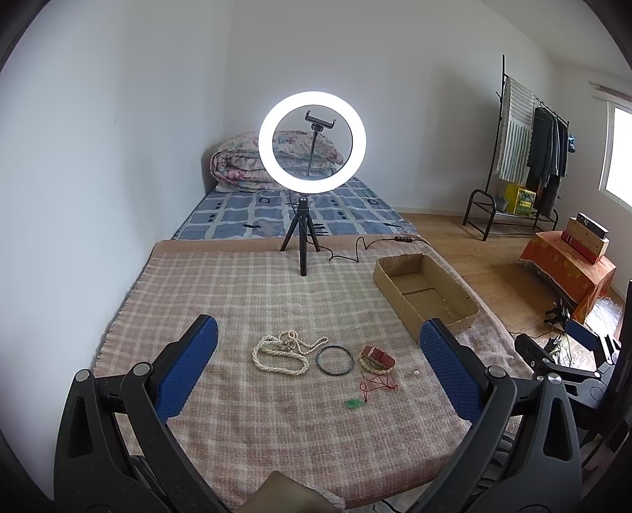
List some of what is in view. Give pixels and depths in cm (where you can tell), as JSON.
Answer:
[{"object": "bead bracelet", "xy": [381, 371]}, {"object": "white pearl necklace", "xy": [283, 351]}, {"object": "tripod", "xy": [312, 142]}, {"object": "black bangle", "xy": [335, 360]}, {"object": "folded quilt", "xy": [240, 163], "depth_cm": 121.3}, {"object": "tiny pearl", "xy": [416, 372], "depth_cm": 38.8}]

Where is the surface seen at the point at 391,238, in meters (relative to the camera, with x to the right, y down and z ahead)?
(0.272, -0.039, 0.867)

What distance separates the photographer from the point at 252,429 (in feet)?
0.94

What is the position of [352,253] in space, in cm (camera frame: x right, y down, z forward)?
(10.9, 1.5, 75.8)

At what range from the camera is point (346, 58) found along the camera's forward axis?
1.37 meters

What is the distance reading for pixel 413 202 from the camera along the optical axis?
2054 mm

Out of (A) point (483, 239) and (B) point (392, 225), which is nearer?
(B) point (392, 225)

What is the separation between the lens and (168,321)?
1.466ft

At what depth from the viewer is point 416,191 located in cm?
200.3

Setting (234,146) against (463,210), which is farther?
(463,210)

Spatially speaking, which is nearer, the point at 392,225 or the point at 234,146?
the point at 392,225

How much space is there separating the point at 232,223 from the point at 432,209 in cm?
188.0

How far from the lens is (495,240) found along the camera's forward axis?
68.47 inches

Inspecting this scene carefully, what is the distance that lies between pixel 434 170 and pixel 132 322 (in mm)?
2270

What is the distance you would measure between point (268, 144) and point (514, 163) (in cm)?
217.6

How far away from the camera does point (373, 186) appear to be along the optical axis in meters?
1.93

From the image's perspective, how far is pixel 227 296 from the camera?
1.791 feet

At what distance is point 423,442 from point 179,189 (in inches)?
43.44
